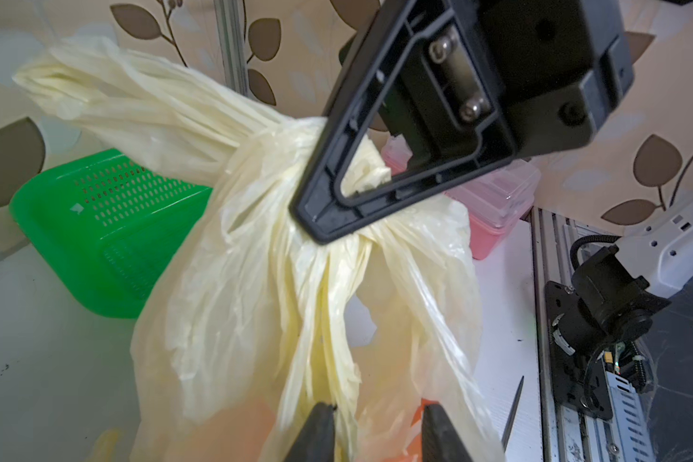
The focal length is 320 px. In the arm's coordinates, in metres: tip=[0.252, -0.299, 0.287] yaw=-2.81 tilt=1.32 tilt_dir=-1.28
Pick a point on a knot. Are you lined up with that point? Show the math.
Knot: pixel (266, 154)
Where the gripper would land if lowered vertically: below the image
Offset right in the image ~ -0.042 m
Offset up in the image ~ 0.047 m
Image right, in the arm's axes = (cos(yaw), sin(yaw)) = (cos(-2.81), sin(-2.81)) = (-0.946, -0.326)
Image up, in the arm's axes = (-sin(yaw), cos(yaw)) = (0.326, -0.946)
Move = offset right * image right + offset up * image up = -0.042 * (-0.946, -0.326) + 0.047 * (0.326, -0.946) = (0.055, -0.031) m
New position = tip + move = (0.252, -0.299) + (0.055, -0.031) = (0.307, -0.330) m
Length of the move = sqrt(0.055**2 + (-0.031)**2) = 0.063 m
Lined up (within 0.02 m)? 0.063 >= 0.02, so no
